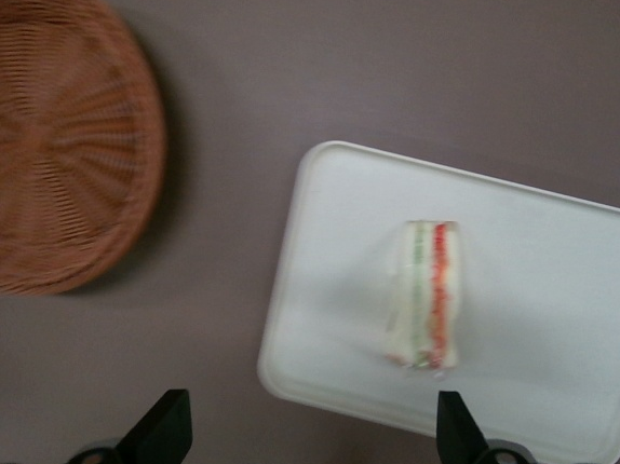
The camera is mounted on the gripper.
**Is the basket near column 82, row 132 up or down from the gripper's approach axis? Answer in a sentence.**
To aim directly at the basket near column 82, row 132, the end effector must shift, in its own frame, up.

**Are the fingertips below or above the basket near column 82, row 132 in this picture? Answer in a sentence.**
In the picture, the fingertips are below the basket near column 82, row 132.

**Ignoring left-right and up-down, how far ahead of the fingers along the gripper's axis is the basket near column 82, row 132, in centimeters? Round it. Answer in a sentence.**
Counting only the direction the gripper points, the basket near column 82, row 132 is ahead of the jaw tips by 27 cm.

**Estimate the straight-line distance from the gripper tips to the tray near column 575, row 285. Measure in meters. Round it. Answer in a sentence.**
The gap from the gripper tips to the tray near column 575, row 285 is around 0.34 m.

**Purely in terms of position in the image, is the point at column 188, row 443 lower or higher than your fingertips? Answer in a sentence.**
The point at column 188, row 443 is lower in the image.

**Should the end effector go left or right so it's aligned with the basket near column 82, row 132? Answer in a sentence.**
To line up with the basket near column 82, row 132, the gripper must shift left.

